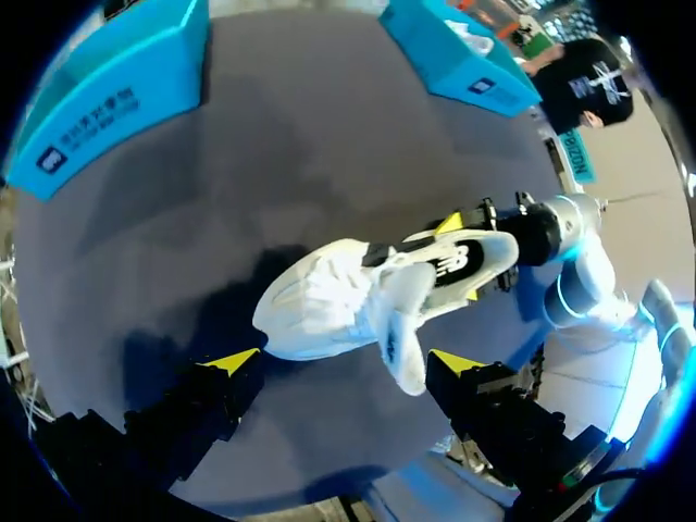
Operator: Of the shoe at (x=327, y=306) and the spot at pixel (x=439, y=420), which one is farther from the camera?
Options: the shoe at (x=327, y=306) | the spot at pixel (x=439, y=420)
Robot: the spot at pixel (x=439, y=420)
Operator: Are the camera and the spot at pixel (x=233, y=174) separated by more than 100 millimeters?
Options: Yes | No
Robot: Yes
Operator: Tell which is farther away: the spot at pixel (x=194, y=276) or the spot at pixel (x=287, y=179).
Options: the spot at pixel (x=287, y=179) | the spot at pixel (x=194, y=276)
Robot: the spot at pixel (x=287, y=179)
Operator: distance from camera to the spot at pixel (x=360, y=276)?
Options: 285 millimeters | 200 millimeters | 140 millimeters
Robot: 200 millimeters
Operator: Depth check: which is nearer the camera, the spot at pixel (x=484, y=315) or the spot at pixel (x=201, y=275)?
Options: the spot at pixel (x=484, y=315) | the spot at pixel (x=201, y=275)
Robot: the spot at pixel (x=201, y=275)
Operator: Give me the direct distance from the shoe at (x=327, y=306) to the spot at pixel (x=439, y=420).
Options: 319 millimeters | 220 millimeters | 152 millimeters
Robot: 319 millimeters
